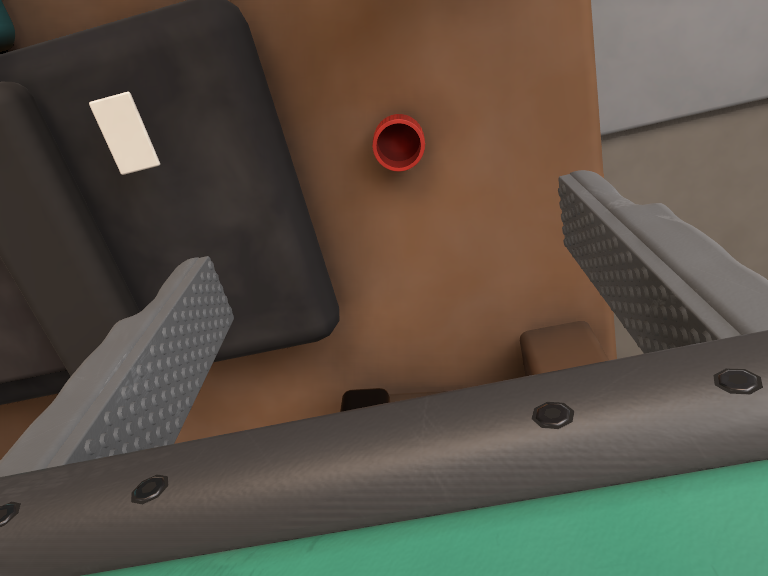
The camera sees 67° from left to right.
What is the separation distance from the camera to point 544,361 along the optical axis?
13.43 inches

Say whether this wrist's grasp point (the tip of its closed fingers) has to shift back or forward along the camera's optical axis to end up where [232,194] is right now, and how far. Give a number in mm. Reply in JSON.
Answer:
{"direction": "forward", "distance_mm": 116}

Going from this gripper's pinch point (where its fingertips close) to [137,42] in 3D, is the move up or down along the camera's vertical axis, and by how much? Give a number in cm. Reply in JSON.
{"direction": "up", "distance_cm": 10.3}

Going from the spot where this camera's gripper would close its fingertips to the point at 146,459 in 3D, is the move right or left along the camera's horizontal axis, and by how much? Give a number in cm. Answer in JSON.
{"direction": "left", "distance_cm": 3.3}

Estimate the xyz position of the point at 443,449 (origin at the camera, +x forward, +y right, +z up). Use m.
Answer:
(0.067, 0.007, -0.019)

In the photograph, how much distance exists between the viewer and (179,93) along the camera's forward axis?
0.279 meters

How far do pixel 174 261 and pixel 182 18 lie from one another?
4.87 inches

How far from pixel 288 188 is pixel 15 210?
0.433ft

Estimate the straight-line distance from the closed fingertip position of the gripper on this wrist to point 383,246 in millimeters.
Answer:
165

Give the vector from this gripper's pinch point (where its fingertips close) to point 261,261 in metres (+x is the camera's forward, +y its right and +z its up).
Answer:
(0.133, -0.068, 0.003)

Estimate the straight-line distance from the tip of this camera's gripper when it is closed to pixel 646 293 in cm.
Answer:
8.7

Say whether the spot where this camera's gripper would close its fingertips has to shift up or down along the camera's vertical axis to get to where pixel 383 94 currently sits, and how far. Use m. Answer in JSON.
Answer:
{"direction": "up", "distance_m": 0.092}

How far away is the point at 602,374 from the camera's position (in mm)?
72

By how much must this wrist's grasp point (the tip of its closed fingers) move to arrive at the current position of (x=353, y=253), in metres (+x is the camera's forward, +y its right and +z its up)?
(0.167, -0.019, 0.009)

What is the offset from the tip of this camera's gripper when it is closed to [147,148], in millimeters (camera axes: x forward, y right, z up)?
(80, -109, 52)

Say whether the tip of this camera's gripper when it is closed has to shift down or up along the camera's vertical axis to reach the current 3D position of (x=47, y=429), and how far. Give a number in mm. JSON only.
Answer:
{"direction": "down", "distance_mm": 39}

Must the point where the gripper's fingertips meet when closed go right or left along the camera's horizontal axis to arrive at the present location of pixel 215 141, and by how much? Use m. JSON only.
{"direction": "left", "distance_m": 0.085}

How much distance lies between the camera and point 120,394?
12.3 centimetres

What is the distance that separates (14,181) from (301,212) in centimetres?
13.7

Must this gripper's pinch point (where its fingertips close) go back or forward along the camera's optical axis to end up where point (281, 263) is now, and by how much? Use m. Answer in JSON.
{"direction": "forward", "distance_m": 0.133}
